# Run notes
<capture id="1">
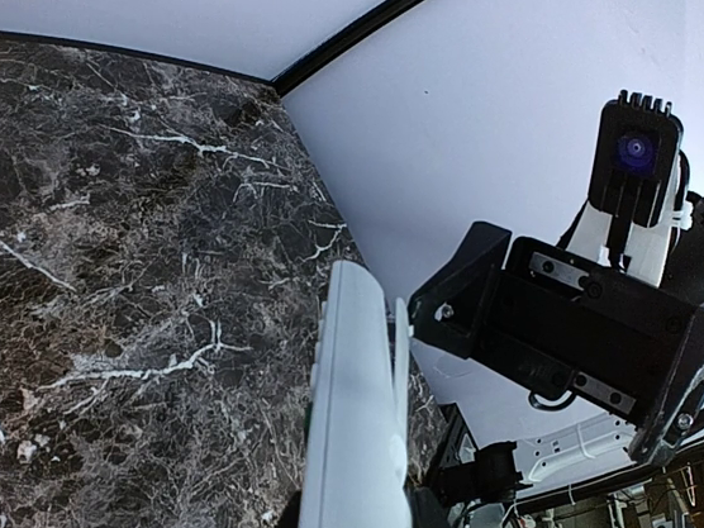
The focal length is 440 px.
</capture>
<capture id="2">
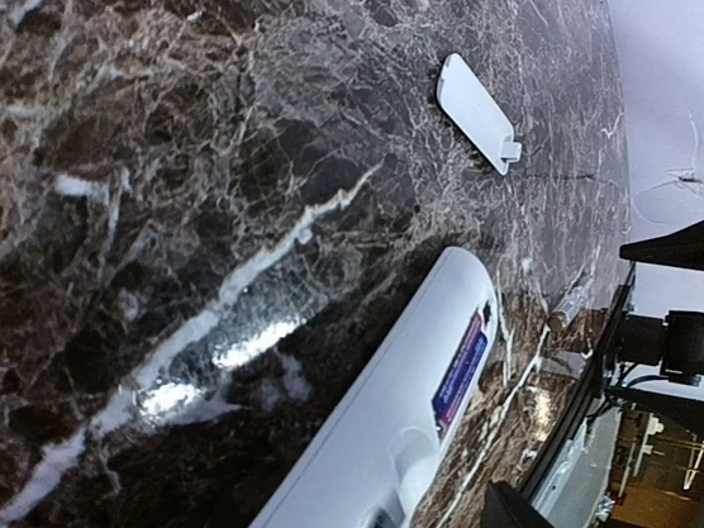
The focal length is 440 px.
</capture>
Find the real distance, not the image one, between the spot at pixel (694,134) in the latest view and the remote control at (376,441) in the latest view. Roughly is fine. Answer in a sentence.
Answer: I'd say 27 inches.
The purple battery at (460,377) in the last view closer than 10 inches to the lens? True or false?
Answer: true
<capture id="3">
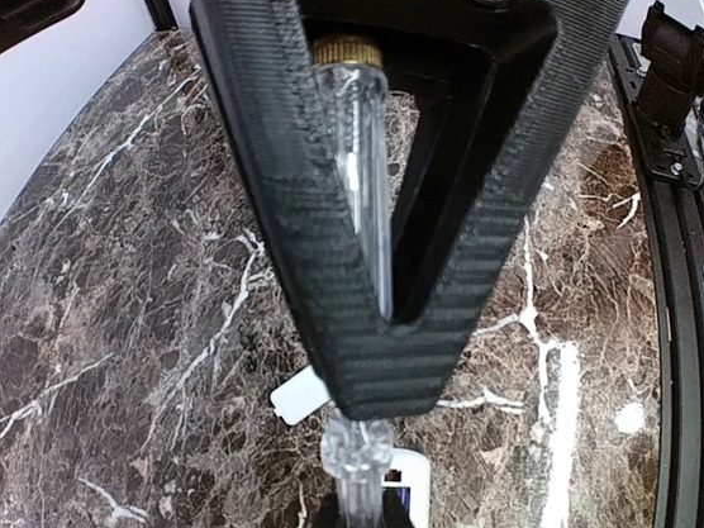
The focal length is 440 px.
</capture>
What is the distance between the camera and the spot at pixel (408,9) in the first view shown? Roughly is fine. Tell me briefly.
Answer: Depth: 28 inches.
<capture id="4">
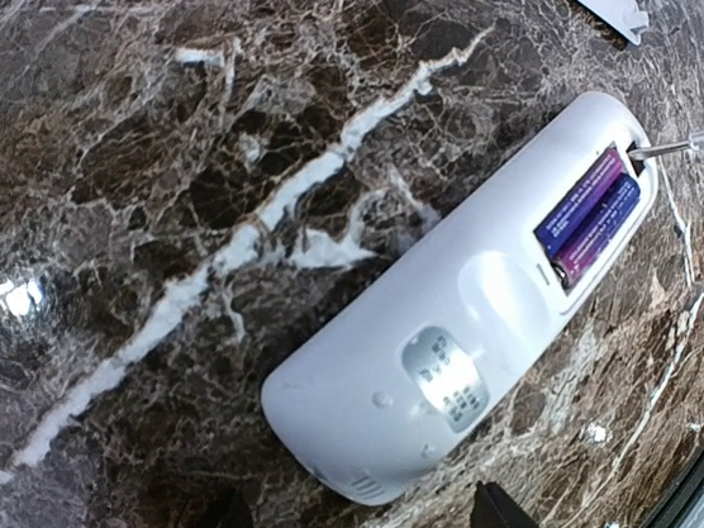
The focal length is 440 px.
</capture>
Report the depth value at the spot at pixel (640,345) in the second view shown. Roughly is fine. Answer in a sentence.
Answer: It's about 18 inches away.
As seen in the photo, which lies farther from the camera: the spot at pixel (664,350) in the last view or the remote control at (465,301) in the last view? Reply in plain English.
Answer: Looks like the spot at pixel (664,350) in the last view.
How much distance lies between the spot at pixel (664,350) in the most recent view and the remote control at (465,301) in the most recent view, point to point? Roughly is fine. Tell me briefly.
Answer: About 5 inches.
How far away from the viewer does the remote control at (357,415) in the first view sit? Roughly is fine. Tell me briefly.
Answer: 3 inches, roughly.
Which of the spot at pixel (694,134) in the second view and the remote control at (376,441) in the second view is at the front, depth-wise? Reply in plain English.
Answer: The remote control at (376,441) in the second view, it seems.
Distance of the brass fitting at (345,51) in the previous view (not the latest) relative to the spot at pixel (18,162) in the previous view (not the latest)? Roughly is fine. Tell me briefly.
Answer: Best guess: 24 inches.
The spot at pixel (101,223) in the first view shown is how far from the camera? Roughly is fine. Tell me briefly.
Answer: Estimated at 14 inches.
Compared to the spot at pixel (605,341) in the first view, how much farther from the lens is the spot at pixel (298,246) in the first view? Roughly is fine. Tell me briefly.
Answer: Around 17 inches, I think.
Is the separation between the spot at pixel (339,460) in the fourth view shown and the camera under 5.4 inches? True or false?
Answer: true
